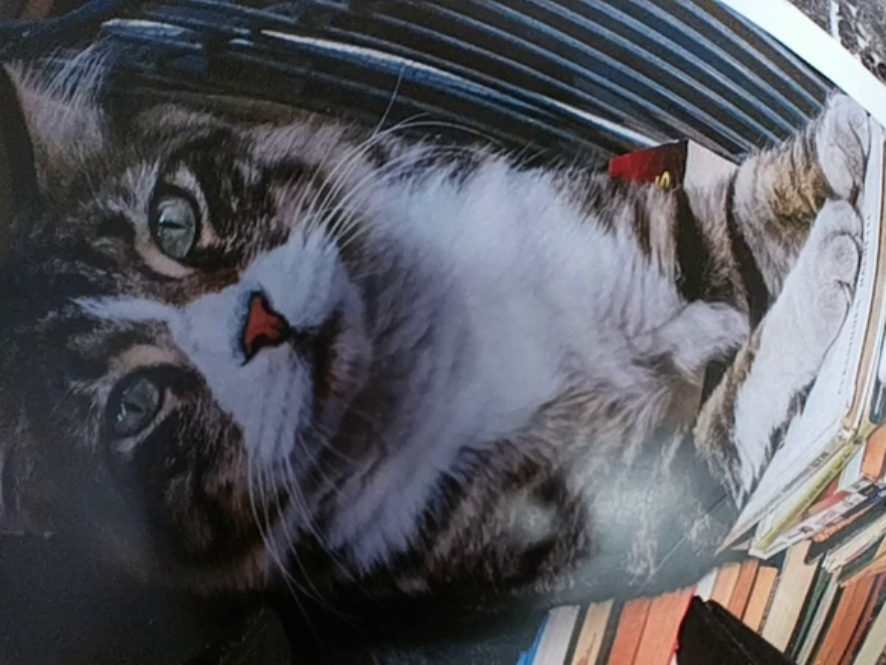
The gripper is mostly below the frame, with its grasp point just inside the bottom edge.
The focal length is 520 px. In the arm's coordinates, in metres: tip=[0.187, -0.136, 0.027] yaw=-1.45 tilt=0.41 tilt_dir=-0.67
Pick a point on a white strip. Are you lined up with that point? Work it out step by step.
White strip: at (791, 25)
Going straight down, the gripper lands at: (464, 603)
Offset right in the picture ≈ 0.097 m
Offset up in the picture ≈ 0.145 m
Picture right, in the arm's axes = (cos(yaw), sin(yaw)) = (cos(-1.45), sin(-1.45)) = (0.121, -0.993)
Picture up, in the arm's axes = (-sin(yaw), cos(yaw)) = (0.993, 0.121)
Move = offset right × picture right + offset up × picture up = 0.097 × (0.121, -0.993) + 0.145 × (0.993, 0.121) = (0.156, -0.079) m
Goal = tip + move = (0.187, -0.136) + (0.156, -0.079) = (0.343, -0.215) m
Distance to move = √(0.156² + (-0.079)²) = 0.175 m
Lined up (within 0.02 m)? 0.175 ≥ 0.02, so no
